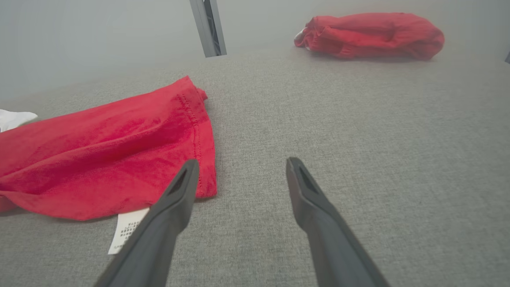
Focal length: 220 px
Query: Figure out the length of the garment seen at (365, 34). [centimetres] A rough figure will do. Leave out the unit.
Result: 19
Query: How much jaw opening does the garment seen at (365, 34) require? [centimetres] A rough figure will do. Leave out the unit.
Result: 5
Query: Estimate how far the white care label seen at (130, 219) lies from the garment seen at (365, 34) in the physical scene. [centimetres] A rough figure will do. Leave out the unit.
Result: 32
